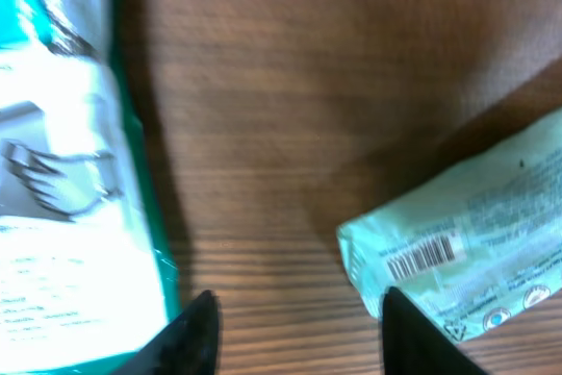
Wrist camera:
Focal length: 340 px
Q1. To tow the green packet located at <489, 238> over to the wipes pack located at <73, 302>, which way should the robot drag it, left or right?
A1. Left

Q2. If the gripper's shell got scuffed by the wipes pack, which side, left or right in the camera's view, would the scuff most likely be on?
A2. Left

